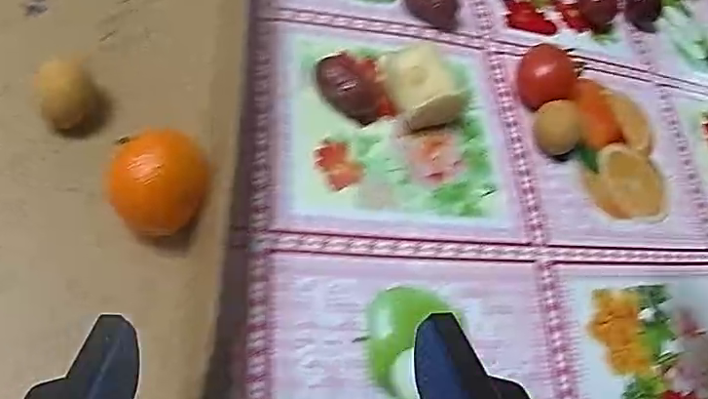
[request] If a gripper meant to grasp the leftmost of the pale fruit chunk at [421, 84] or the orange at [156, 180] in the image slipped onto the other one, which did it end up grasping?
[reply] The pale fruit chunk
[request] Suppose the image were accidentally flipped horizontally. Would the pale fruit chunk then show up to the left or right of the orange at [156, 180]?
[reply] Left
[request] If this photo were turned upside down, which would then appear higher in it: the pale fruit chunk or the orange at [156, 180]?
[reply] The orange
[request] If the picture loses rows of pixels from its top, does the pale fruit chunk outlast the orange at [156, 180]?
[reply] No
